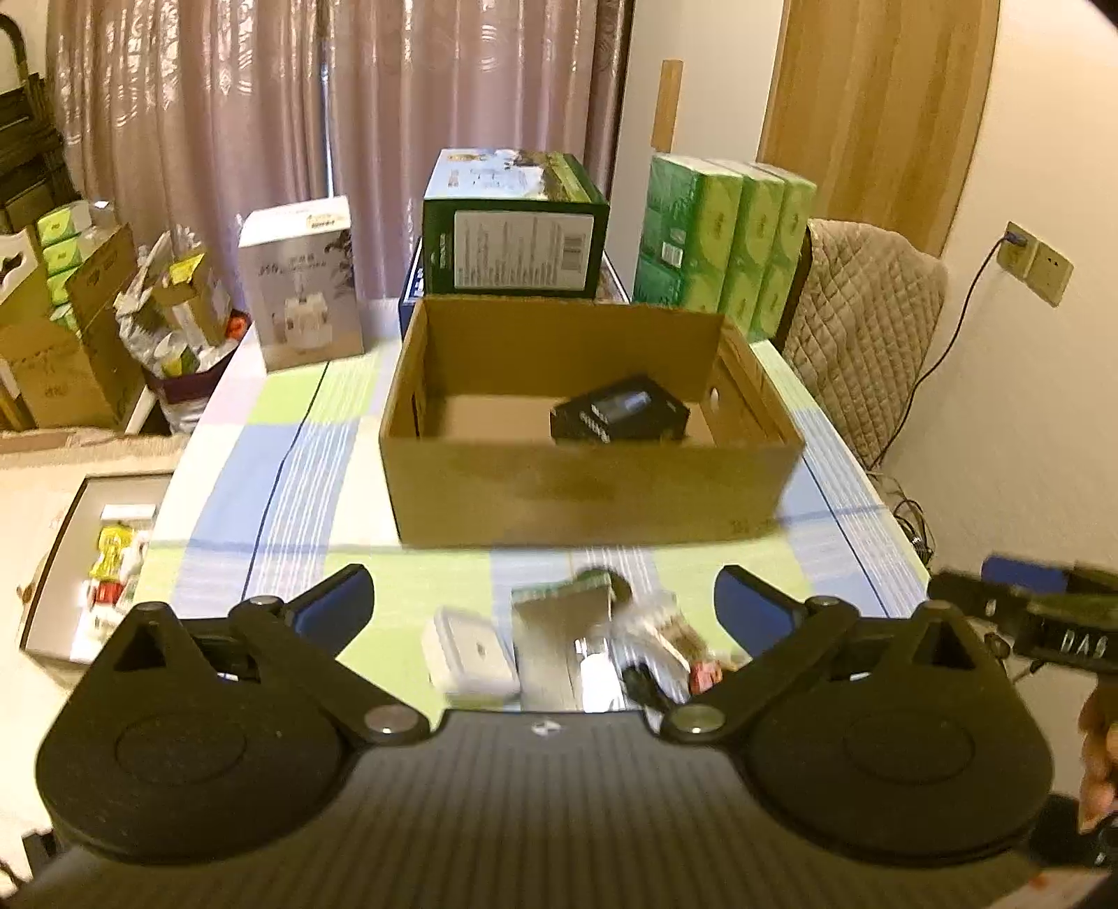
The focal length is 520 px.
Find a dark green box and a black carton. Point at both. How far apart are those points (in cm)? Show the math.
Dark green box: at (515, 224), depth ~ 52.9 cm
Black carton: at (619, 417), depth ~ 52.7 cm
Difference in the image plane ~ 23.6 cm
Depth difference = 52.9 - 52.7 = 0.2 cm
Distance = sqrt(difference in the image plane**2 + depth difference**2) = sqrt(23.6**2 + 0.2**2) = 23.6 cm
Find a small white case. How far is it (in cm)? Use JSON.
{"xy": [472, 654], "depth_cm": 33.2}
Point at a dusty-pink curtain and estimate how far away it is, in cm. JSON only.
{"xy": [314, 112], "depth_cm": 114.3}
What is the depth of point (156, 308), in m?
0.937
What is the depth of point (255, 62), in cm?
101.0
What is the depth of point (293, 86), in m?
1.080
